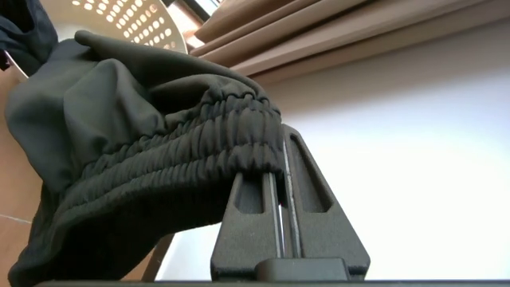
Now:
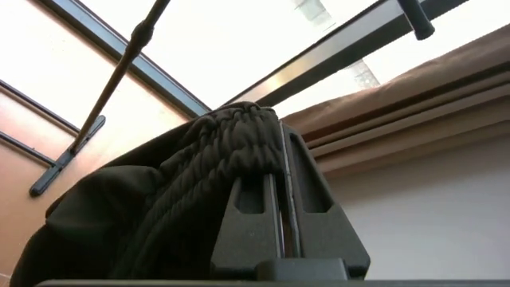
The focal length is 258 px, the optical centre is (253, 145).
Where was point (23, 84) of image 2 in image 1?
out of view
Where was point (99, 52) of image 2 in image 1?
out of view
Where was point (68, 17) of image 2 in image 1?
out of view
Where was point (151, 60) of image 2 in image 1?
out of view
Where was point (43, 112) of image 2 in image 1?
out of view
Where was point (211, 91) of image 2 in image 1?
out of view
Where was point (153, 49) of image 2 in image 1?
out of view
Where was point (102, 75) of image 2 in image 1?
out of view
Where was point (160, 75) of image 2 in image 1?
out of view
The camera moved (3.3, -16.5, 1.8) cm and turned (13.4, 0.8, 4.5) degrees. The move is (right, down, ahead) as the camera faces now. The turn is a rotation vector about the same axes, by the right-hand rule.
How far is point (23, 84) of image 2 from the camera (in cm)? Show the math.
Match in image 1: out of view, so can't triangulate
Depth ~ 97.9 cm
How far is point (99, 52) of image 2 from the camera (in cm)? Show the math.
Match in image 1: out of view, so can't triangulate
Depth ~ 120.3 cm
